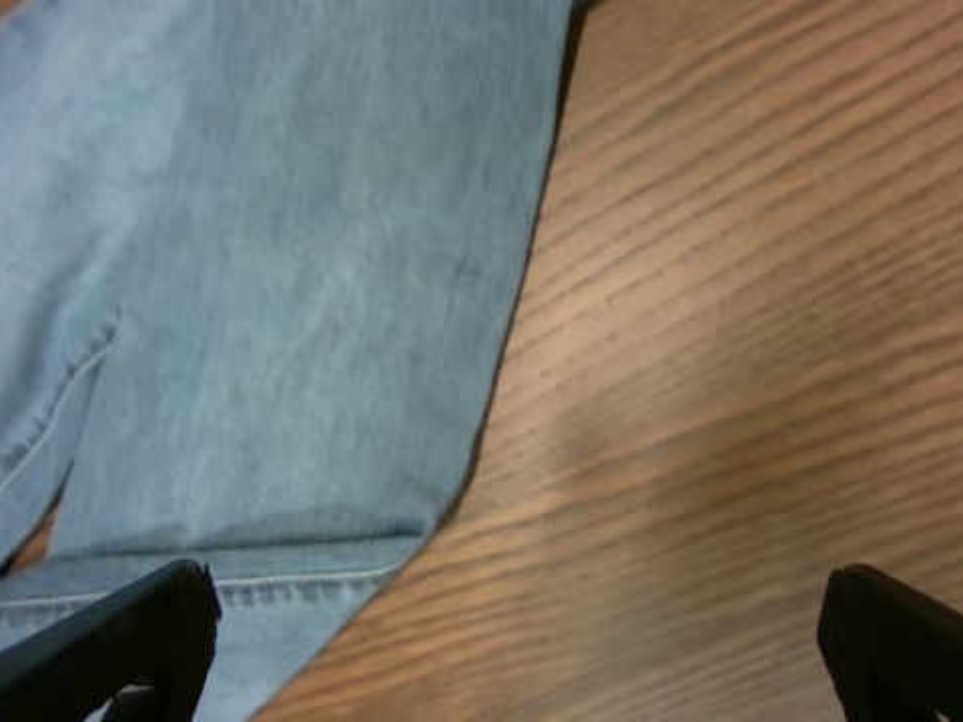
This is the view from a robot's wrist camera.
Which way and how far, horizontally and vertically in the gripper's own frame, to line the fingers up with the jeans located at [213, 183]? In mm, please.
136 millimeters to the left and 23 millimeters up

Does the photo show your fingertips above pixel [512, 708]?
yes

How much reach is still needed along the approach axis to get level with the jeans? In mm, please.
roughly 219 millimeters

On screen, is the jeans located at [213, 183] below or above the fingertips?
above

